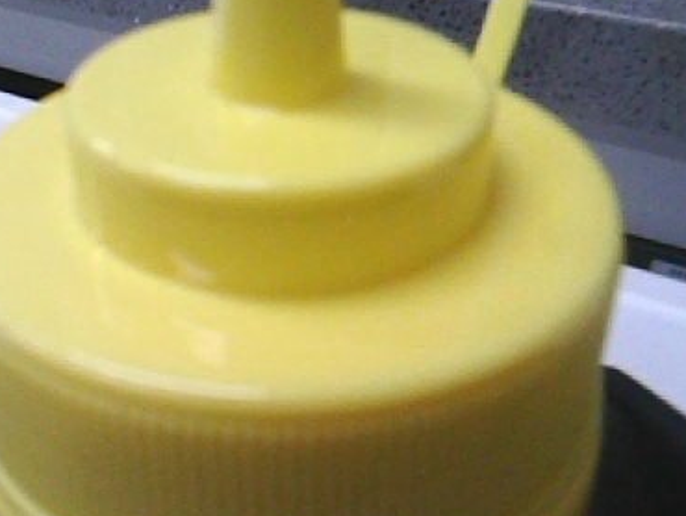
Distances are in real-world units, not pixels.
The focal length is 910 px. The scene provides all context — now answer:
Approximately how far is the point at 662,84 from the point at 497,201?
24.6 cm

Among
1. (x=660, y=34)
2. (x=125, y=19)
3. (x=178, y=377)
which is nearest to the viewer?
(x=178, y=377)

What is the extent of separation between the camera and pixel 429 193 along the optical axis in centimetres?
6.8

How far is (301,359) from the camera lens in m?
0.063

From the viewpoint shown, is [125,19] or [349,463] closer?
[349,463]

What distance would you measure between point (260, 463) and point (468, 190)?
1.02 inches

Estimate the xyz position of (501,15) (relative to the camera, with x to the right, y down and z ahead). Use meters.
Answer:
(0.022, -0.033, 0.126)

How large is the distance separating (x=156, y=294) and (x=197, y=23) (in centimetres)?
3.3

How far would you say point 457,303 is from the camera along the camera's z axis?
68mm

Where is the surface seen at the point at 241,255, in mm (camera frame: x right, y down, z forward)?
(-7, 0, 65)

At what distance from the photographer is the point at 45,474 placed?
0.069m

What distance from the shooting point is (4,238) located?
0.240 ft

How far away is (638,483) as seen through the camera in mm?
103

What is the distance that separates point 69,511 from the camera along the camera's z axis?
0.070 meters

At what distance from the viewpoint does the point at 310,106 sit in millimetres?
72

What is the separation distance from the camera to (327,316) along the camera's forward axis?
6.6 cm

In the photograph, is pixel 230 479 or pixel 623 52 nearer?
pixel 230 479

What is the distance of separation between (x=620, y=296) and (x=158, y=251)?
29.1 centimetres

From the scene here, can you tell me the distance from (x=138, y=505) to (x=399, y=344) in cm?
2.2

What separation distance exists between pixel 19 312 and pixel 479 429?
34 millimetres

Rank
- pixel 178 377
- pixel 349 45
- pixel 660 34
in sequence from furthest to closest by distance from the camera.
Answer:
pixel 660 34, pixel 349 45, pixel 178 377

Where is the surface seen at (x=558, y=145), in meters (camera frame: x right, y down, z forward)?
(0.020, -0.011, 0.087)
